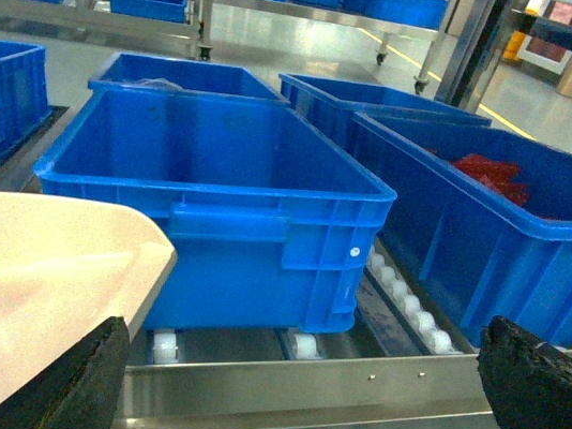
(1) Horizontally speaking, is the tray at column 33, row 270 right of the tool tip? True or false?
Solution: False
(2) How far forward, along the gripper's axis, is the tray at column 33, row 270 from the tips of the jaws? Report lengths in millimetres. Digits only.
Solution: 152
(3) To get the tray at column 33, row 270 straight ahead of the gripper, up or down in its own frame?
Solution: down
